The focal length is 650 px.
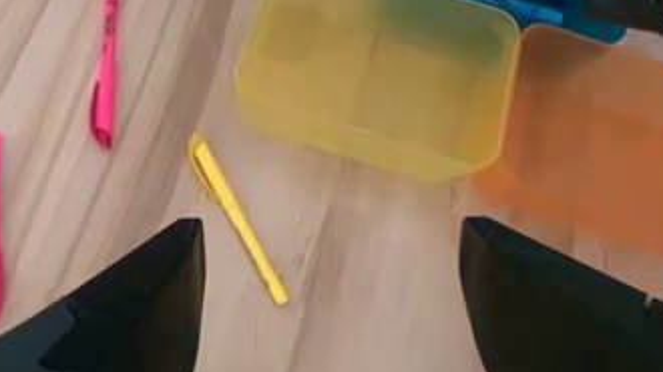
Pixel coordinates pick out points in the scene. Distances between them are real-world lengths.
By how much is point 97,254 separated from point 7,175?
0.087 meters

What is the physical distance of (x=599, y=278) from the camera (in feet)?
0.275

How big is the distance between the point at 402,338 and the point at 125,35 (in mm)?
305

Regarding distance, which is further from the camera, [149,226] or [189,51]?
[189,51]

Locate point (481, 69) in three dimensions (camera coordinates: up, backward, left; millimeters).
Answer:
(92, -519, -117)

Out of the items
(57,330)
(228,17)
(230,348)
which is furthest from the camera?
(228,17)

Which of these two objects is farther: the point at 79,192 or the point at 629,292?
the point at 79,192

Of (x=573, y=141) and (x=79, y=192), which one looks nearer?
(x=79, y=192)

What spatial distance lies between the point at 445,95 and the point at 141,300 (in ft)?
1.540

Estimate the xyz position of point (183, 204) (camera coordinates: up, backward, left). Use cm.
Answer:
(-1.3, -46.0, 10.6)

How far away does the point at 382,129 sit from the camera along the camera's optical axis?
50.4 centimetres

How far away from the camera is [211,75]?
49.2 cm

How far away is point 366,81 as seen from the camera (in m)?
0.513

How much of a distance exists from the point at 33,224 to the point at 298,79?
0.724 feet

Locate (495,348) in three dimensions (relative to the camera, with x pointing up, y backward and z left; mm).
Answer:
(-23, -97, -23)

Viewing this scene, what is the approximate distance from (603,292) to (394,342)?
1.286 feet

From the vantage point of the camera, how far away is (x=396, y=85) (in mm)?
516

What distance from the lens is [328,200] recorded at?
1.577ft

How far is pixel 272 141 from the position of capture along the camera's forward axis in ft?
1.591

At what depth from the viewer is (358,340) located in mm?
457

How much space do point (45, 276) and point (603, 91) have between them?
441 millimetres

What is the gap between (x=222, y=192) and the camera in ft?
1.506

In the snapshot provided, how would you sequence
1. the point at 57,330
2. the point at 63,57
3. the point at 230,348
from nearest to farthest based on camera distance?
the point at 57,330 → the point at 230,348 → the point at 63,57
